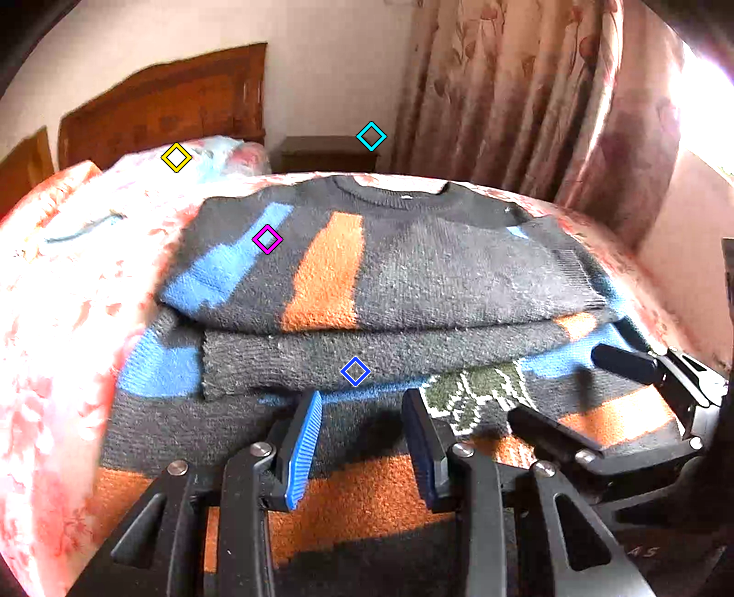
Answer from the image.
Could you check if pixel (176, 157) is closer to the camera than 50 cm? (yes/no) No
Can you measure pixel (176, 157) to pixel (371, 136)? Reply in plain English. ~112 cm
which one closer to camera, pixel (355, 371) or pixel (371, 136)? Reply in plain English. Looks like pixel (355, 371).
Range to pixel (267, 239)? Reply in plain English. Looks like 19 cm.
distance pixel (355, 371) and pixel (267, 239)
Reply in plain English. Approximately 12 cm.
